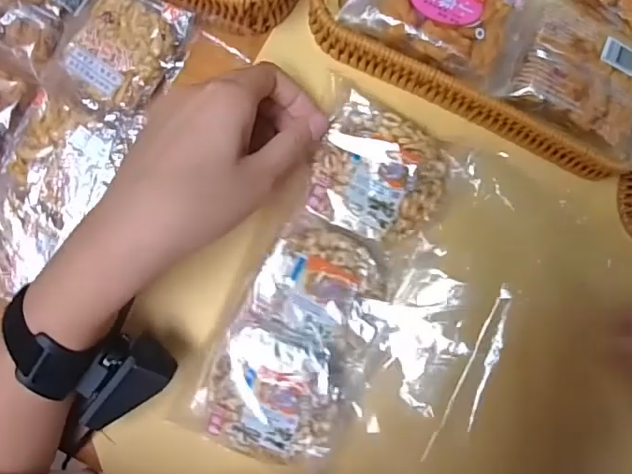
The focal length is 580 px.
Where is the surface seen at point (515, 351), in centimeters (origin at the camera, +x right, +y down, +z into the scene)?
(12.7, 7.5, 35.1)

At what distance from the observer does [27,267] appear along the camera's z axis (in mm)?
333

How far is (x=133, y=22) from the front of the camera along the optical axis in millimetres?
340

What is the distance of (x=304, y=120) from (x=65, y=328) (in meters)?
0.175

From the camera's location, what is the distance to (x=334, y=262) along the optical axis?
34.0cm

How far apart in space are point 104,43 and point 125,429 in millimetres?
249

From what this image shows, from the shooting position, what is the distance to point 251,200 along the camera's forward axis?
300mm

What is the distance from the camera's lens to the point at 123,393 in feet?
1.003

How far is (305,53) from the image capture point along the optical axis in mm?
361

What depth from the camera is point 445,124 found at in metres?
0.372

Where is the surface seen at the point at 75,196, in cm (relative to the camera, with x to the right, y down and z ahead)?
(-14.9, -2.3, 33.4)

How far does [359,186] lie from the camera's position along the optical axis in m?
0.339

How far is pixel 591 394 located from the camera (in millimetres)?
343

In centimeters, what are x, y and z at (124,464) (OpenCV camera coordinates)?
(-13.0, 15.2, 35.0)

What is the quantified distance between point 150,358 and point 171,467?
0.298 ft
